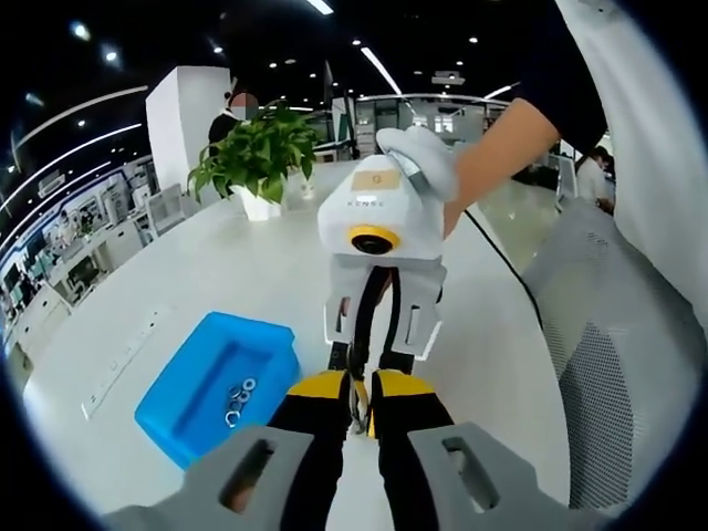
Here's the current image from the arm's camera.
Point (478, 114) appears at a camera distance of 175.3 in.
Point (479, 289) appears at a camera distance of 12.0 in.
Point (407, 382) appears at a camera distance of 3.6 in.
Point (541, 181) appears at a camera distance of 142.1 in.
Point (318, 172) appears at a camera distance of 52.2 in.
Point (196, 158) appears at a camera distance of 85.6 in.
